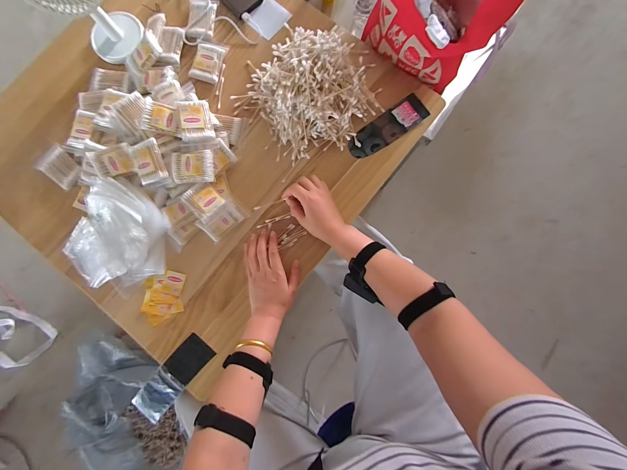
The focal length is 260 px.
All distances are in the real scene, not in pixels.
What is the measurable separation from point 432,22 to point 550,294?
0.934 m

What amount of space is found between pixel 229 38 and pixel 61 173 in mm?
445

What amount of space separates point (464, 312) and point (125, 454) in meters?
1.081

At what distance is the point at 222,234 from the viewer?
1.722 ft

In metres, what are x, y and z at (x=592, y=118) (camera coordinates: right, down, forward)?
(1.176, -0.490, 1.115)

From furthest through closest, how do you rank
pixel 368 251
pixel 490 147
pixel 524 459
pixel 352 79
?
pixel 490 147 > pixel 352 79 > pixel 368 251 > pixel 524 459

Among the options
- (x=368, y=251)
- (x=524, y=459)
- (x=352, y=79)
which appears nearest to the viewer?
(x=524, y=459)

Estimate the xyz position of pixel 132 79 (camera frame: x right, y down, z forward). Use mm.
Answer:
(-373, -321, 544)

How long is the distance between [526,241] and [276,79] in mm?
1066

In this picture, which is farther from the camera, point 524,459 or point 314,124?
point 314,124

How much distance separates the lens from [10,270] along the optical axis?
1.002m

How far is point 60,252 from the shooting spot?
0.533 m

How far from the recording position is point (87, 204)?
19.67 inches

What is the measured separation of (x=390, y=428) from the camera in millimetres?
437

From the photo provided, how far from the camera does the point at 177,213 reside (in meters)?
0.506

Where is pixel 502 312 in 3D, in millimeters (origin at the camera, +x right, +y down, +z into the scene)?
(662, 271, 927)

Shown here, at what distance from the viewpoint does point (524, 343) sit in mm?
896

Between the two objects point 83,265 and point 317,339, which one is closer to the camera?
point 83,265

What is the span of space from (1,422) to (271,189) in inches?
56.02

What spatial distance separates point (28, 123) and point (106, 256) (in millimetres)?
344

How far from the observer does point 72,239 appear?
1.734 ft

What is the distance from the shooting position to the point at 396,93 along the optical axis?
0.549m

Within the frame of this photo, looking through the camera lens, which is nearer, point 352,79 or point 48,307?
point 352,79
